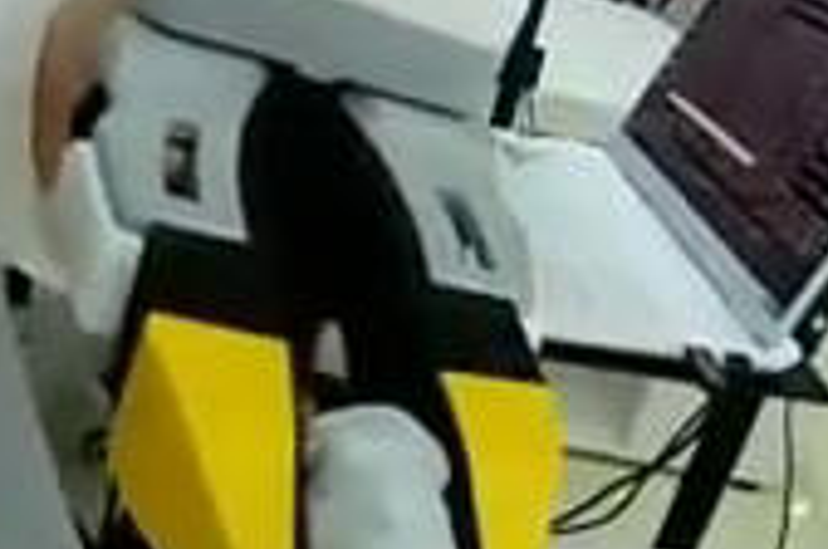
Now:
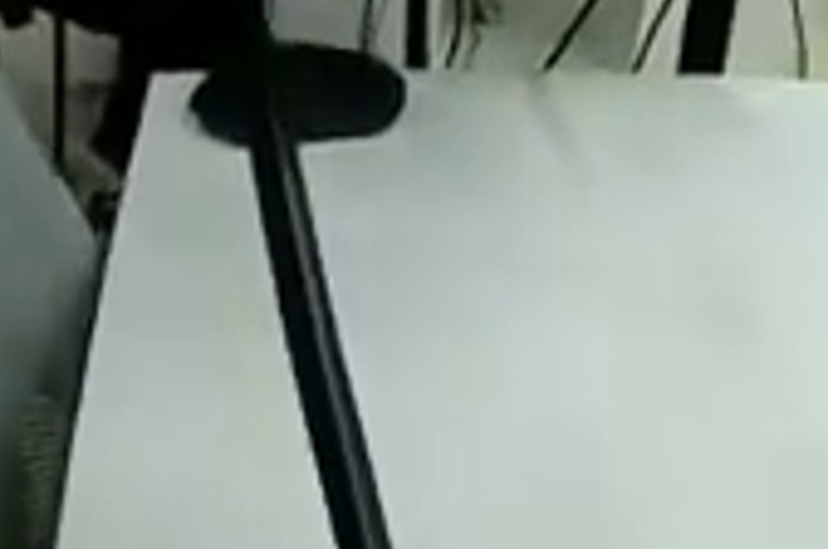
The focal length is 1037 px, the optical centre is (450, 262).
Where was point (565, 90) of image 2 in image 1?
out of view
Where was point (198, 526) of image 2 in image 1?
out of view
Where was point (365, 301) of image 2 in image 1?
out of view
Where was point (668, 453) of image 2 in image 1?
out of view
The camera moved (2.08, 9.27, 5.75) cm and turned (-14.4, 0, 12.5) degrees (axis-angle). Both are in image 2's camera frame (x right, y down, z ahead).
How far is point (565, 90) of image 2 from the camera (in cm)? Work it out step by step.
Match in image 1: out of view, so can't triangulate
Depth by eye ≈ 53.9 cm
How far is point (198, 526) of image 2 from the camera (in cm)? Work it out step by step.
Match in image 1: out of view, so can't triangulate
Depth by eye ≈ 28.9 cm
